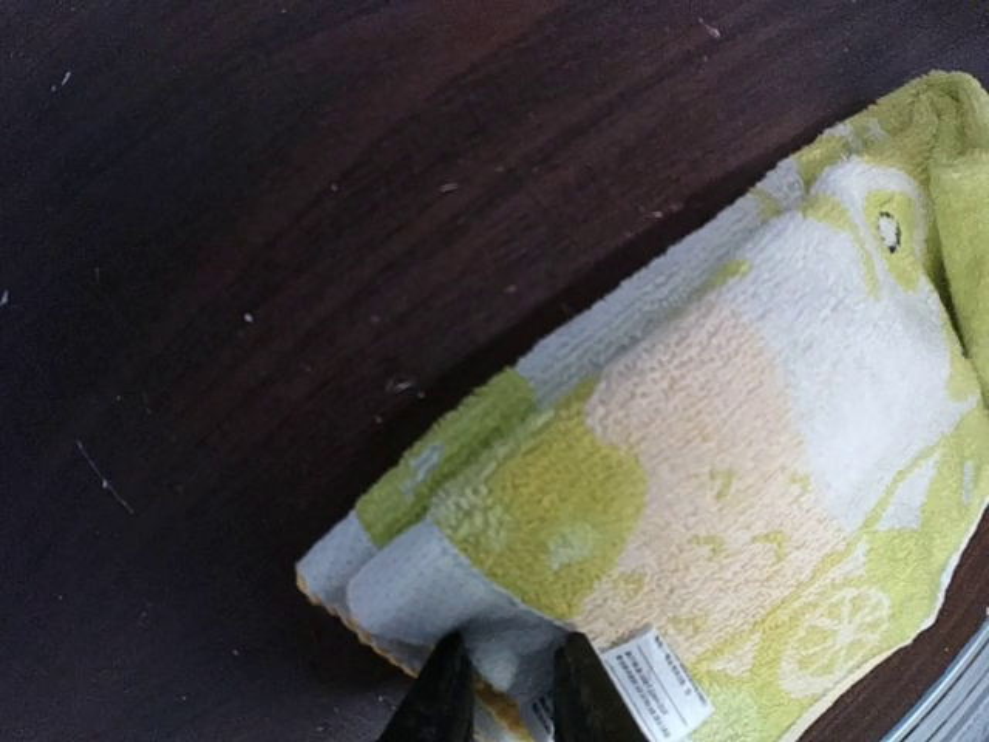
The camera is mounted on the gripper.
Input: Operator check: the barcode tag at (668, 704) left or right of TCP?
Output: Right
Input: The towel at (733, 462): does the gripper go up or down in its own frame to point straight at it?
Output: Up
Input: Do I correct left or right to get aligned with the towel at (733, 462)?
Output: Right
